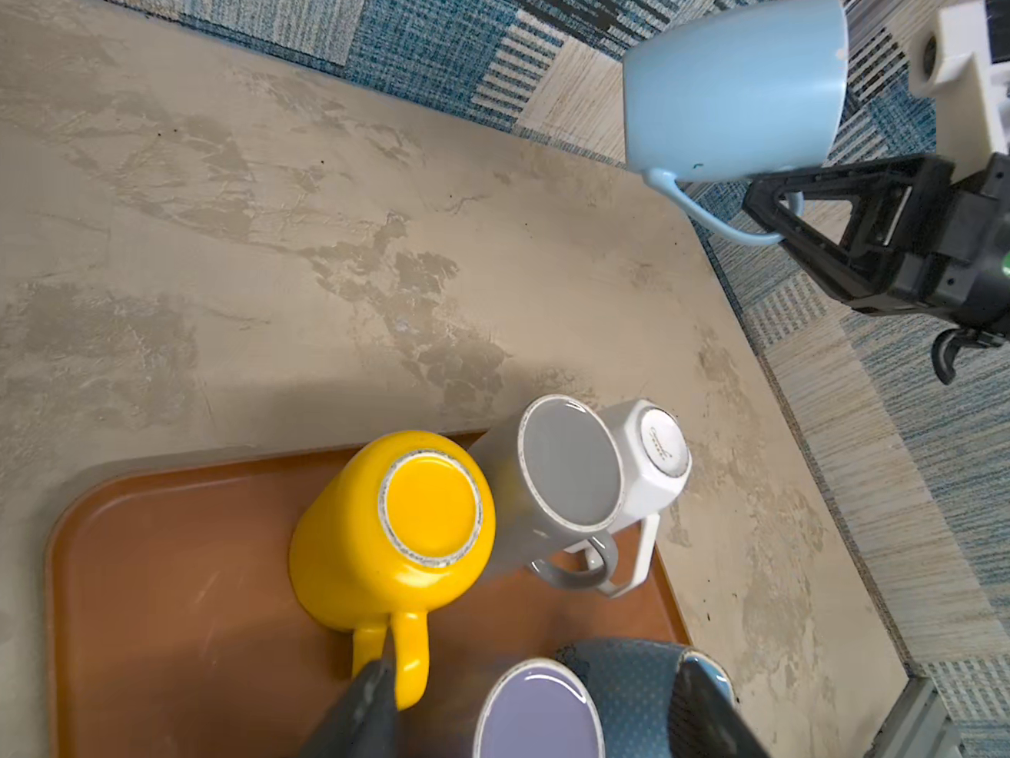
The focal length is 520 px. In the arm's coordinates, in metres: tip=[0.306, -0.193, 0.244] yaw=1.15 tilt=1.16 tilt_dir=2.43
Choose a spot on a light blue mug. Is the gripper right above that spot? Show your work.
Light blue mug: pixel (733, 86)
Where the gripper would land: (270, 751)
Gap right in the picture ~ 0.096 m
Gap up in the picture ~ 0.251 m
Picture right, in the arm's axes = (cos(yaw), sin(yaw)) = (cos(1.15), sin(1.15)) = (0.408, 0.913)
Picture up, in the arm's axes = (-sin(yaw), cos(yaw)) = (-0.913, 0.408)
Move = gap right * picture right + gap up * picture up = 0.096 * (0.408, 0.913) + 0.251 * (-0.913, 0.408) = (-0.190, 0.190) m
New position = tip + move = (0.306, -0.193) + (-0.190, 0.190) = (0.116, -0.003) m
Length of the move = sqrt((-0.190)**2 + 0.190**2) = 0.269 m
Lined up (within 0.02 m)? 0.269 >= 0.02, so no
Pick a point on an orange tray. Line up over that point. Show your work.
Orange tray: pixel (195, 669)
Where the gripper would land: (270, 751)
Gap right in the picture ~ -0.042 m
Gap up in the picture ~ 0.030 m
Picture right, in the arm's axes = (cos(yaw), sin(yaw)) = (cos(1.15), sin(1.15)) = (0.408, 0.913)
Picture up, in the arm's axes = (-sin(yaw), cos(yaw)) = (-0.913, 0.408)
Move = gap right * picture right + gap up * picture up = -0.042 * (0.408, 0.913) + 0.030 * (-0.913, 0.408) = (-0.045, -0.026) m
New position = tip + move = (0.306, -0.193) + (-0.045, -0.026) = (0.261, -0.219) m
Length of the move = sqrt((-0.045)**2 + (-0.026)**2) = 0.052 m
Lined up before moving (within 0.02 m)? 0.052 >= 0.02, so no
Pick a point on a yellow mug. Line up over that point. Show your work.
Yellow mug: pixel (395, 534)
Where the gripper would land: (270, 751)
Gap right in the picture ~ 0.011 m
Gap up in the picture ~ 0.071 m
Picture right, in the arm's axes = (cos(yaw), sin(yaw)) = (cos(1.15), sin(1.15)) = (0.408, 0.913)
Picture up, in the arm's axes = (-sin(yaw), cos(yaw)) = (-0.913, 0.408)
Move = gap right * picture right + gap up * picture up = 0.011 * (0.408, 0.913) + 0.071 * (-0.913, 0.408) = (-0.060, 0.039) m
New position = tip + move = (0.306, -0.193) + (-0.060, 0.039) = (0.246, -0.154) m
Length of the move = sqrt((-0.060)**2 + 0.039**2) = 0.072 m
Lined up before moving (within 0.02 m)? 0.072 >= 0.02, so no
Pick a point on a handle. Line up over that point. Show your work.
Handle: pixel (590, 576)
Where the gripper would land: (270, 751)
Gap right in the picture ~ 0.161 m
Gap up in the picture ~ 0.090 m
Picture right, in the arm's axes = (cos(yaw), sin(yaw)) = (cos(1.15), sin(1.15)) = (0.408, 0.913)
Picture up, in the arm's axes = (-sin(yaw), cos(yaw)) = (-0.913, 0.408)
Move = gap right * picture right + gap up * picture up = 0.161 * (0.408, 0.913) + 0.090 * (-0.913, 0.408) = (-0.016, 0.184) m
New position = tip + move = (0.306, -0.193) + (-0.016, 0.184) = (0.290, -0.009) m
Length of the move = sqrt((-0.016)**2 + 0.184**2) = 0.185 m
Lined up before moving (within 0.02 m)? 0.185 >= 0.02, so no
